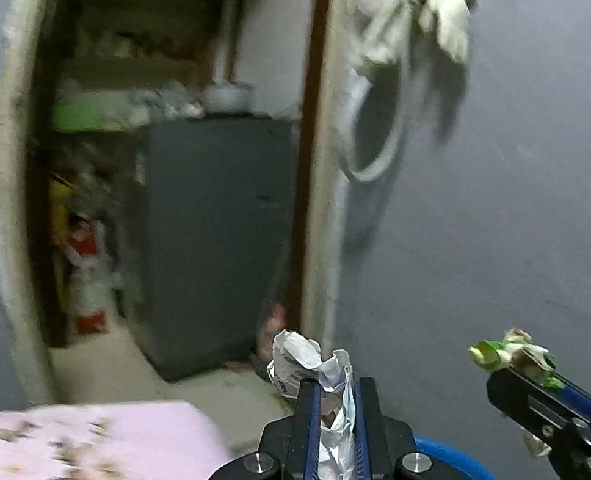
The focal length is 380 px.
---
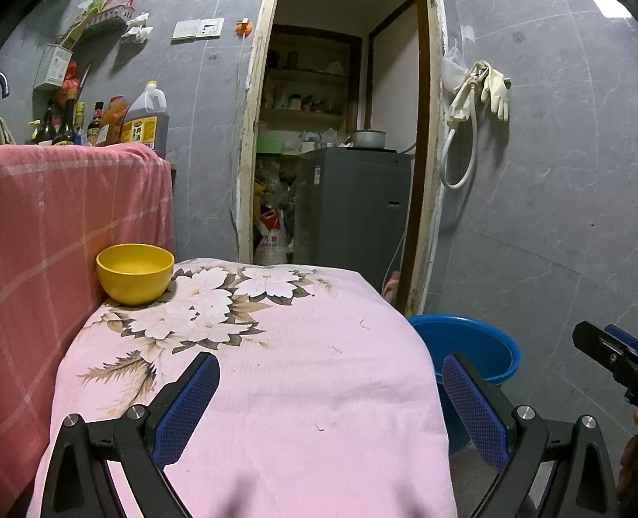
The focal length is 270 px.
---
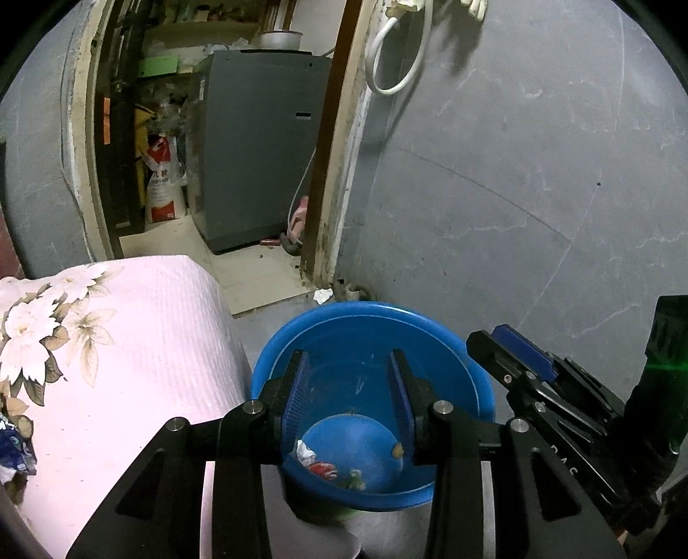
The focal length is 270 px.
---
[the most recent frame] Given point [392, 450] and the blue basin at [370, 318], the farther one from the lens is point [392, 450].
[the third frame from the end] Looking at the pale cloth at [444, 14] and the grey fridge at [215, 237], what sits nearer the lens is the pale cloth.
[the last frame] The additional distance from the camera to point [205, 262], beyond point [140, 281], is 32.9 inches.
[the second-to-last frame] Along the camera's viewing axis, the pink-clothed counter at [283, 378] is 9.4 inches out.
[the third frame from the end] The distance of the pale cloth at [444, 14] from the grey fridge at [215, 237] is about 34.9 inches.
